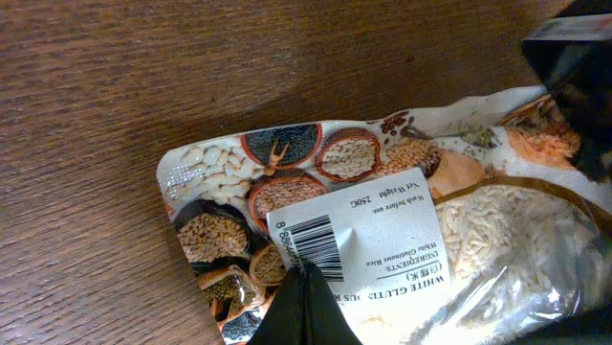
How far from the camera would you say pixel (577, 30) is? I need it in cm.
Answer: 8.8 cm from the camera.
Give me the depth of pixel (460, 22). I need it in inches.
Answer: Pixel (460, 22) sits about 4.7 in away.
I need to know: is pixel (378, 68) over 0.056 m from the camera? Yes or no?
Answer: Yes
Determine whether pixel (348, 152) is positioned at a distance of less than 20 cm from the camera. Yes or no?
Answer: Yes
